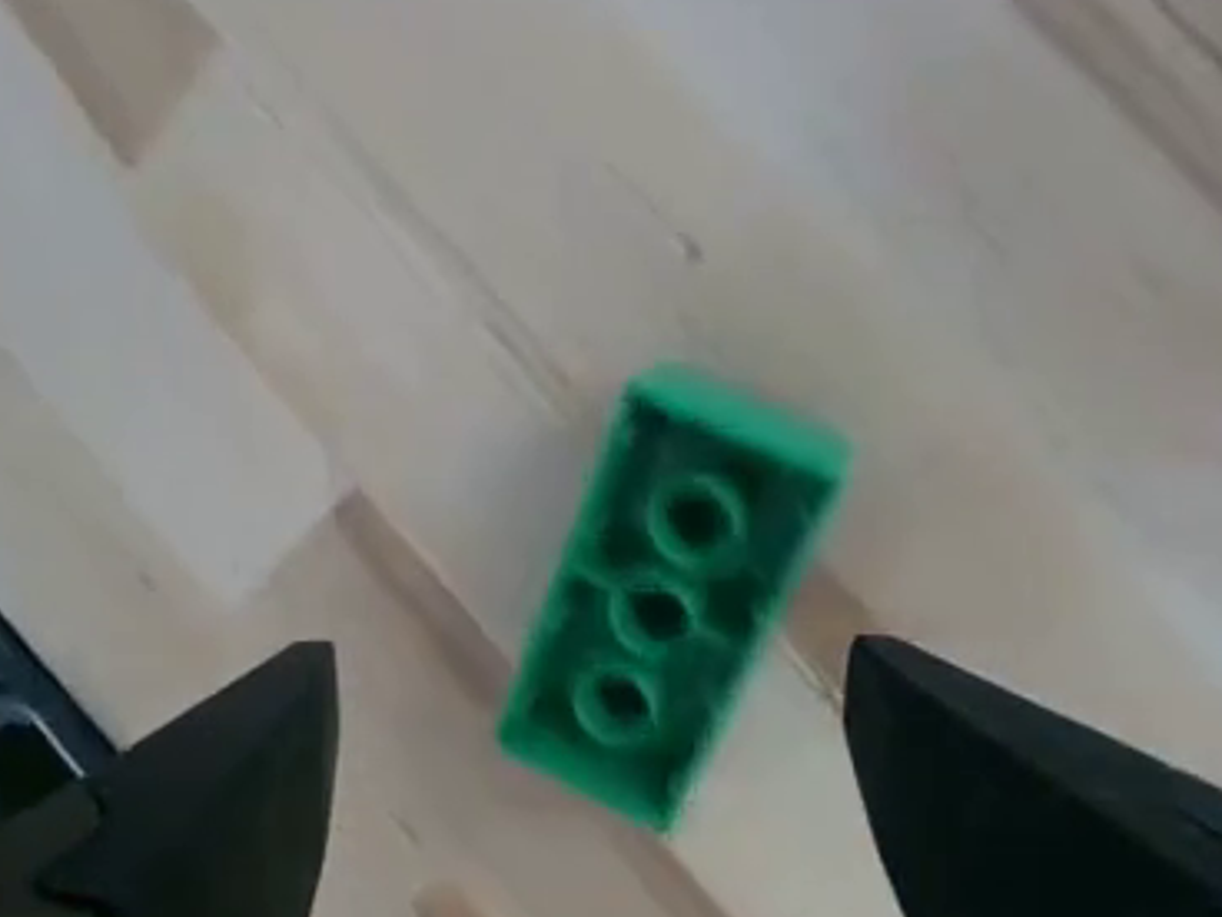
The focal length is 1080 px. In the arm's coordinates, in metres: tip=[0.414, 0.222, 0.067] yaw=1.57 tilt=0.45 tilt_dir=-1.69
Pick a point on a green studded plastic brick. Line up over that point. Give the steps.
Green studded plastic brick: at (715, 490)
Where the gripper would land: (722, 545)
Offset right in the image ≈ -0.002 m
Offset up in the image ≈ 0.007 m
Image right, in the arm's axes = (cos(yaw), sin(yaw)) = (cos(1.57), sin(1.57)) = (0.001, 1.000)
Image up, in the arm's axes = (-sin(yaw), cos(yaw)) = (-1.000, 0.001)
Move = offset right × image right + offset up × image up = -0.002 × (0.001, 1.000) + 0.007 × (-1.000, 0.001) = (-0.007, -0.002) m
Goal = tip + move = (0.414, 0.222) + (-0.007, -0.002) = (0.407, 0.220) m
Length of the move = √((-0.007)² + (-0.002)²) = 0.007 m
Lined up before the move (within 0.02 m)? 0.007 < 0.02, so yes
